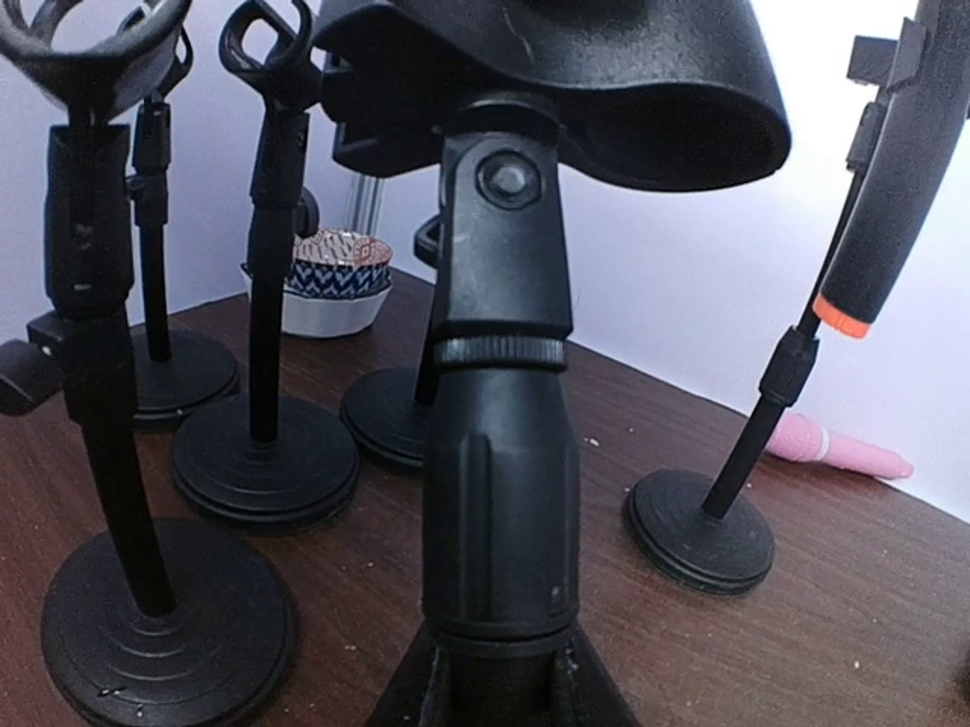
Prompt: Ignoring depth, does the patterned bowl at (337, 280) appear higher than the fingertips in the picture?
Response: Yes

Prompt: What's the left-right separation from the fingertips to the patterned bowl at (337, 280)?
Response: 13.3 cm to the left

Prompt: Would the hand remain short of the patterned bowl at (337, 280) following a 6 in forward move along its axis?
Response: Yes

